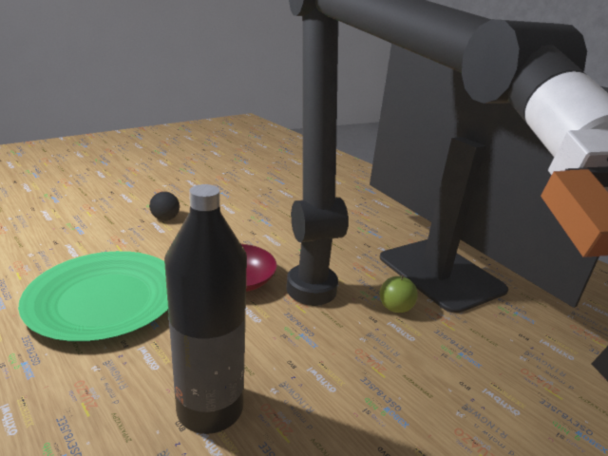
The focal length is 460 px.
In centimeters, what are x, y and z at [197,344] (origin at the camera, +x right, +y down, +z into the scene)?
(-11.7, 12.7, 49.9)

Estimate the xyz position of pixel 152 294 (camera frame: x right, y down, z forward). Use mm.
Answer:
(-263, 117, 792)

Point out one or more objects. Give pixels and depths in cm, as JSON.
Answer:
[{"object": "bottle", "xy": [207, 315], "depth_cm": 48.1}, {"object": "ball", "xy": [164, 205], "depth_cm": 100.3}, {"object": "monitor", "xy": [475, 186], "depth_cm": 82.0}, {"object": "plate", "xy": [96, 296], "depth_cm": 77.9}]

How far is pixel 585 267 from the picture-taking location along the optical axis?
0.68 metres

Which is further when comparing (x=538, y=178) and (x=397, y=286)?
(x=397, y=286)

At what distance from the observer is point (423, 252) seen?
39.00 inches

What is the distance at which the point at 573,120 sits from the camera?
0.33 m

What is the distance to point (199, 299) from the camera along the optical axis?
470 millimetres

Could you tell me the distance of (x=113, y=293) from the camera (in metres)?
0.79

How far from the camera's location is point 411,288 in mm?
789

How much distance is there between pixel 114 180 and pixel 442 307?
0.90 m

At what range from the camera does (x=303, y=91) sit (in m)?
0.71

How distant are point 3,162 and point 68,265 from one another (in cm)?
64.9

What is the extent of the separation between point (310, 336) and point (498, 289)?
39.7 cm

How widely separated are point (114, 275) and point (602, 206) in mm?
776

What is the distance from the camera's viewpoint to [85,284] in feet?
2.65

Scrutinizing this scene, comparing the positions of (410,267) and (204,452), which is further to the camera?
(410,267)

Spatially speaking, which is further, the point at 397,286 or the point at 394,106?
the point at 394,106
